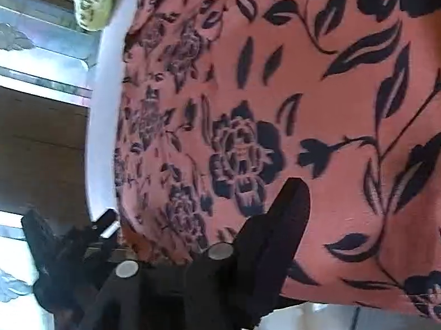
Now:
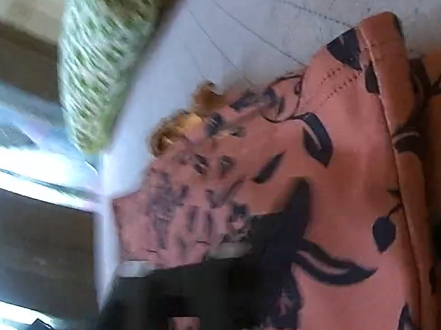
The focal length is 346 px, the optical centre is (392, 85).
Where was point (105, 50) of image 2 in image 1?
out of view
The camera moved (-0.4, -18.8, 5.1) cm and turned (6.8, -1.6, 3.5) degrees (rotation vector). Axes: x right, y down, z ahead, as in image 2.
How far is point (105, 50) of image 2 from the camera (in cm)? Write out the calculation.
In image 1: out of view, so can't triangulate
Depth ≈ 44.5 cm
